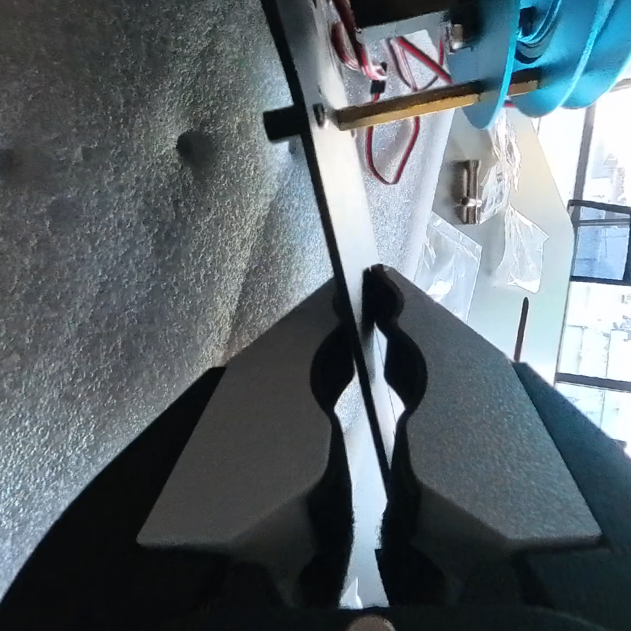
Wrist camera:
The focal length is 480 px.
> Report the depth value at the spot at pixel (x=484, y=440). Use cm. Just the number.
7.6
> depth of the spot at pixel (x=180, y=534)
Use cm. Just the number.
6.8
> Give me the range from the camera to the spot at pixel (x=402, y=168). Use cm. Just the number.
25.6
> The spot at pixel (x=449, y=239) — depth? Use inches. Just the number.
12.4
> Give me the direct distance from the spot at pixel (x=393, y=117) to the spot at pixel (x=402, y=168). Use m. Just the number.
0.136
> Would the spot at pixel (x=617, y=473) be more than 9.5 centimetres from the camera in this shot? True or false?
False.
